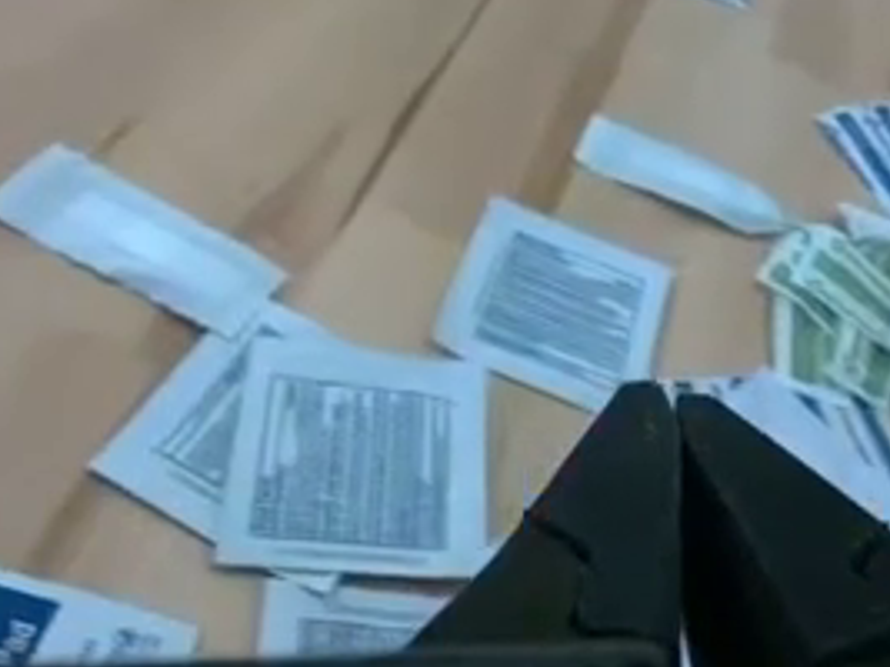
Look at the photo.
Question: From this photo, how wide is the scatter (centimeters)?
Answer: about 5.0 cm

